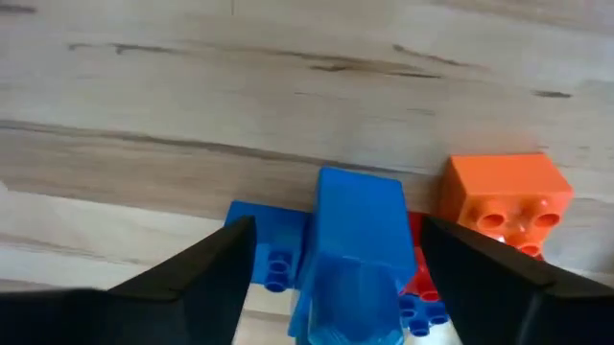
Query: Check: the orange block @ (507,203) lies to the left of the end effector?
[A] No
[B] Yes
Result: A
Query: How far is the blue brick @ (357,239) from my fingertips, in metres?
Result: 0.015 m
